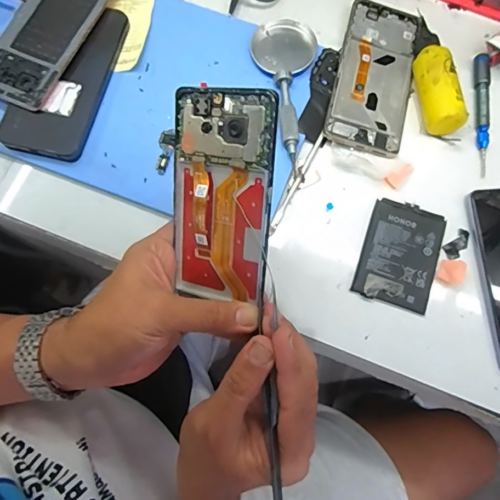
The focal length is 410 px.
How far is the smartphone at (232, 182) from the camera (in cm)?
27.9
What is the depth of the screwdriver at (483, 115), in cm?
39.8
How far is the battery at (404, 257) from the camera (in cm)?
36.9
